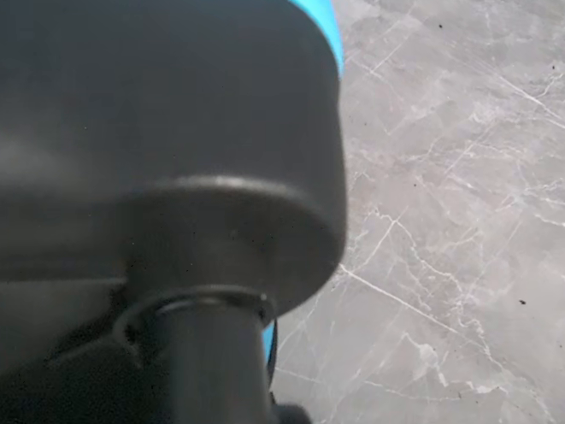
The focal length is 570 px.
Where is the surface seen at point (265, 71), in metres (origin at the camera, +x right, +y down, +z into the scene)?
(-0.002, -0.014, 0.065)

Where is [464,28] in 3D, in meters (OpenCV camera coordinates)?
(0.138, -0.127, 0.477)

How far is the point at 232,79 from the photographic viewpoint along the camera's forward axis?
0.207 feet

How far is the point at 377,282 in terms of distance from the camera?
347 mm

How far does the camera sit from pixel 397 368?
1.069 ft

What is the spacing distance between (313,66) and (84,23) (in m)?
0.025

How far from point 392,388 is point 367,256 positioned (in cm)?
7.7

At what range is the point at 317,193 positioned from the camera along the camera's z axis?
0.063 metres

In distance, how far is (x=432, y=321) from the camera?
34.9cm

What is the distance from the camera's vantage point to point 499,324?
14.35 inches

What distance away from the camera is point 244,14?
0.221ft

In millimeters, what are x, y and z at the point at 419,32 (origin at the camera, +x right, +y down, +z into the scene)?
(99, -120, 457)

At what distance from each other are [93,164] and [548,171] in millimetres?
441

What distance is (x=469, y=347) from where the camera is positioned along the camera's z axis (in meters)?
0.349

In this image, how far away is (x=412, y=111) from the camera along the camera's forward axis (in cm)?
41.8
